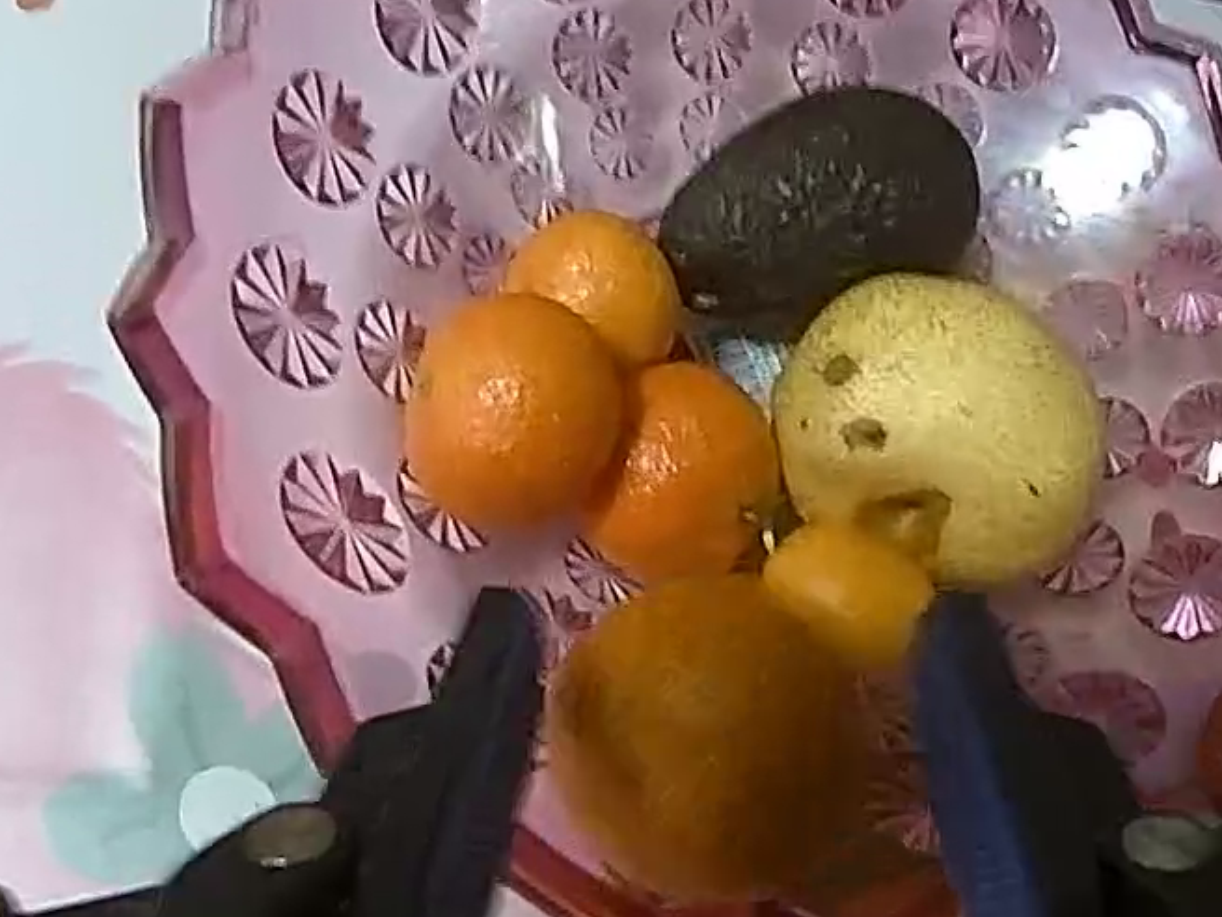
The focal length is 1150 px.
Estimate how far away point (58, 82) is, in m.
0.265
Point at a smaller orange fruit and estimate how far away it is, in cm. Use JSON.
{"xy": [682, 506], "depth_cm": 22.3}
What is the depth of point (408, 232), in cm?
24.9
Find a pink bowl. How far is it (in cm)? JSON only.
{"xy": [557, 0], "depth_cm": 27.8}
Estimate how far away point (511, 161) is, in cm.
27.3
